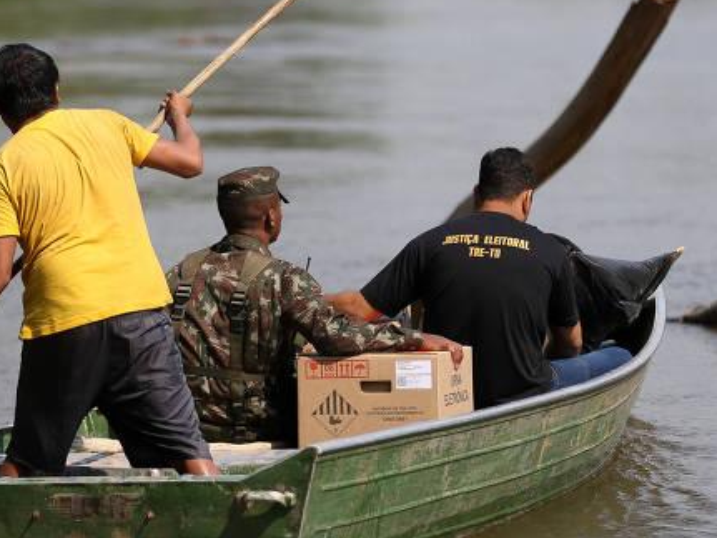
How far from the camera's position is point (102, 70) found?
191ft

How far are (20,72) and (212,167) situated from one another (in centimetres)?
2558

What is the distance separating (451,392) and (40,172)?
2.25 meters

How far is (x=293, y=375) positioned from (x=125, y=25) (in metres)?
62.4

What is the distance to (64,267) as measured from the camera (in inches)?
554

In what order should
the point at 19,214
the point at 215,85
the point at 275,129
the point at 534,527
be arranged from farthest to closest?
the point at 215,85 → the point at 275,129 → the point at 534,527 → the point at 19,214

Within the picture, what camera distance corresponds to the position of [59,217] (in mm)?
14056

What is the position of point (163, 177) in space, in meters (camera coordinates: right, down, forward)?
(-1.57, -0.74, 38.19)

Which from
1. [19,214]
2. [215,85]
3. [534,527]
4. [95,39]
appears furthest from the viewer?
[95,39]

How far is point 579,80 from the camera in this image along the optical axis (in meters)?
56.4

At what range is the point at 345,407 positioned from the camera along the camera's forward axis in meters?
15.5

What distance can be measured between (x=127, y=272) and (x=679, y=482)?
4907 mm

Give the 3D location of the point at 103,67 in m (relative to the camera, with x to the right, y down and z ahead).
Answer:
(-3.18, -2.52, 59.32)

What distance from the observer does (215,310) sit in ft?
51.5

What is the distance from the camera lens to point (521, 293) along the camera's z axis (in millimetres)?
16437

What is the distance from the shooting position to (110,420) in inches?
575

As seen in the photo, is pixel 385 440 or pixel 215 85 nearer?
pixel 385 440

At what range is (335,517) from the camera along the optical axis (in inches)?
571

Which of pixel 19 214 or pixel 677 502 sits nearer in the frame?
pixel 19 214

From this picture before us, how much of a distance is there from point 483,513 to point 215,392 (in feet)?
3.67

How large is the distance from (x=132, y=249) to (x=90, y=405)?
488 millimetres

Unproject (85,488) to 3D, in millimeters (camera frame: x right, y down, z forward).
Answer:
(-814, 655, 14165)
